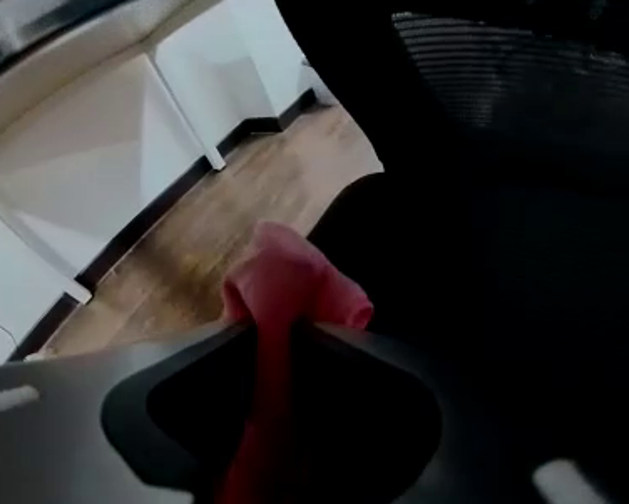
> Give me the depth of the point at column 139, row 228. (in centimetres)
102.4 cm.
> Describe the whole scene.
A gripper at the bottom of the view holds a pinkish-red cloth. A large black object with a mesh-like section, likely an office chair, fills the right side. Behind them are a brown wood-look floor and white walls or panels with a dark strip along the base, all tilted in the view.
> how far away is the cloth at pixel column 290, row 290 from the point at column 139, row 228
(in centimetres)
122.1 cm.
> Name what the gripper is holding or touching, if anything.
A pinkish-red cloth
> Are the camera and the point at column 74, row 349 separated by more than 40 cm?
Yes.
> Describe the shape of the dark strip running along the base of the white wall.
It is a long, narrow band that bends at an angle toward its far end.
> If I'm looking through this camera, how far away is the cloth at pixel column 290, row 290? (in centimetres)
11.3 cm.
